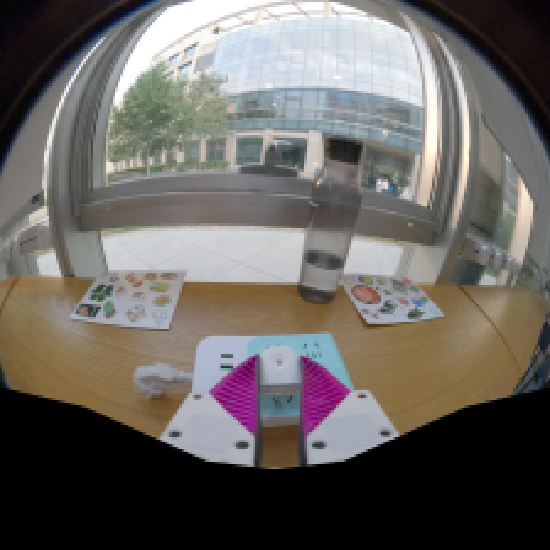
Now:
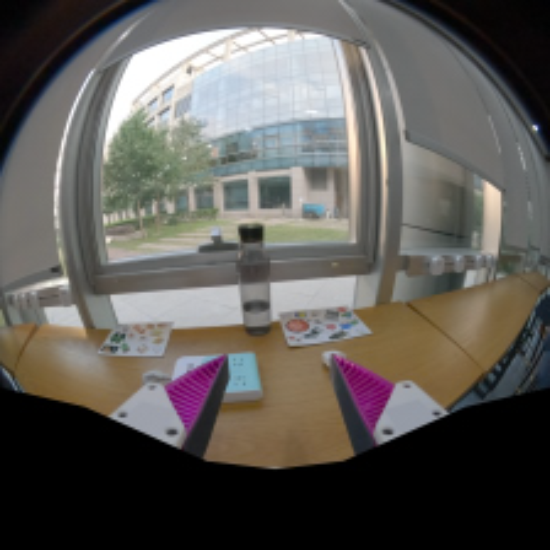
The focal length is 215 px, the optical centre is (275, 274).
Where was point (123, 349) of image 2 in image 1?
[106, 312]
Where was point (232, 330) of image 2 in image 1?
[278, 291]
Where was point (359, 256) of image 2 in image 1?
[431, 222]
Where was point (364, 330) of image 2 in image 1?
[436, 311]
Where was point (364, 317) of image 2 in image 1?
[432, 296]
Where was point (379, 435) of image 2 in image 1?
on the gripper
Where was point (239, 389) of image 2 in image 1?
hidden
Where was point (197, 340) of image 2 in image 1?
[226, 302]
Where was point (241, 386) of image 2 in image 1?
hidden
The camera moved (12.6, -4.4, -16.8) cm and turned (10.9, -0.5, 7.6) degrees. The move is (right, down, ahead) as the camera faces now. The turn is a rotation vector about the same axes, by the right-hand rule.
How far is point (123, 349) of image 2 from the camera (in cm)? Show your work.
In image 1: (106, 312)
Lens distortion: too large to triangulate
Estimated depth ≈ 40.9 cm
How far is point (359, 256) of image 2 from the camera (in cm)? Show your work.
In image 1: (431, 222)
Lens distortion: too large to triangulate
Estimated depth ≈ 60.9 cm
